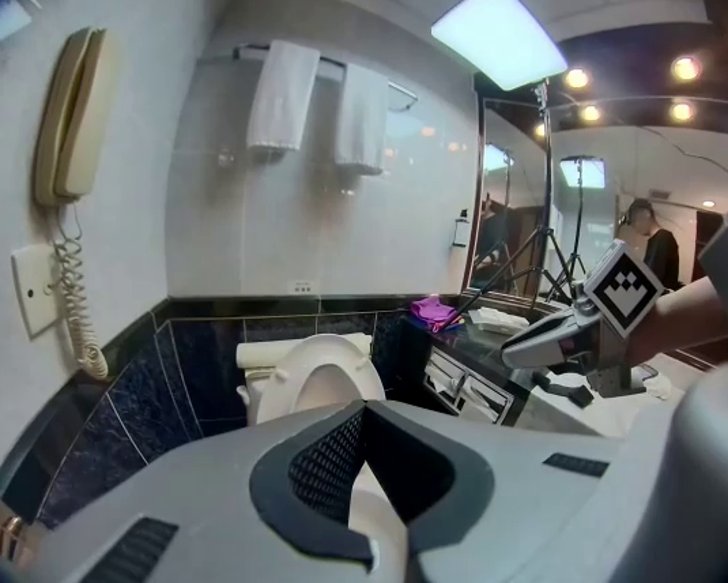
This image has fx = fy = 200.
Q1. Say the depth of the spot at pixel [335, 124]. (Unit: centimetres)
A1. 50.0 cm

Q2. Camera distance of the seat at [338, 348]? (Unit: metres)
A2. 0.520 m

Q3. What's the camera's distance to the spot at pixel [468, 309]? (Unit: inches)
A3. 36.7 in

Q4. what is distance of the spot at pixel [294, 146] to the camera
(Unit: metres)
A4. 0.430 m

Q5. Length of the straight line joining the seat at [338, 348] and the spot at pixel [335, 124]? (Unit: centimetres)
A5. 63.0 cm

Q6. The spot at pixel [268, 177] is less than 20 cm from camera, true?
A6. no

